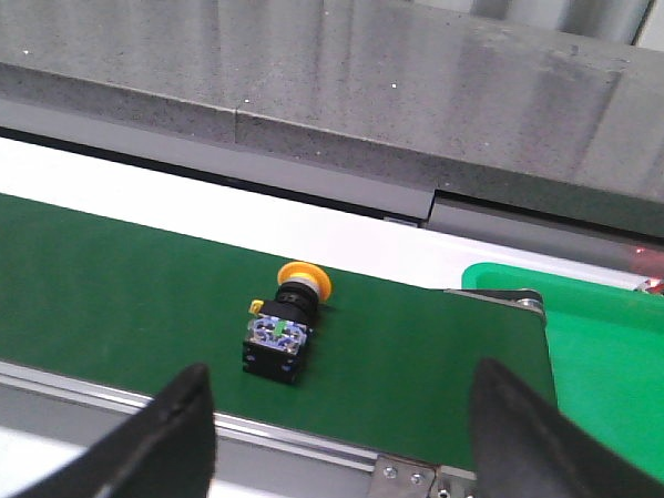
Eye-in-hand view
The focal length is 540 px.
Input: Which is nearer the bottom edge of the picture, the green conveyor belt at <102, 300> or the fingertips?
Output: the fingertips
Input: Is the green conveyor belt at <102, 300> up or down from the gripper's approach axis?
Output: down
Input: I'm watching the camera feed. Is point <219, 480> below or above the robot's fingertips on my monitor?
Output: below
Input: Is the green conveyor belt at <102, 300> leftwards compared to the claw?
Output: yes
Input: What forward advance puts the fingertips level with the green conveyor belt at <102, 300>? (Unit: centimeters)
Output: 23.1
